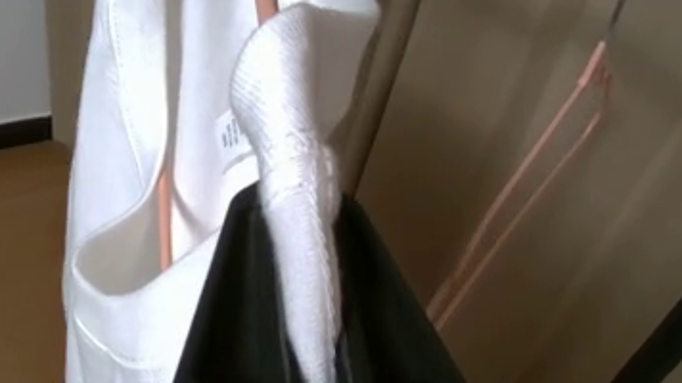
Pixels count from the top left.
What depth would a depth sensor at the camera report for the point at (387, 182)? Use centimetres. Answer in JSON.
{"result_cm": 92.5}
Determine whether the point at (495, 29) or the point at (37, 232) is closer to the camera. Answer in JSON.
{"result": "point at (495, 29)"}
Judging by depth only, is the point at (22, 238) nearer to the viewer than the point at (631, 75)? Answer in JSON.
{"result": false}
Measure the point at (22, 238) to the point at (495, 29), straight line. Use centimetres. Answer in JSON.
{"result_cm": 139.0}
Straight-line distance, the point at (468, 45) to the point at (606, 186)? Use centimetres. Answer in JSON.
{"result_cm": 22.5}
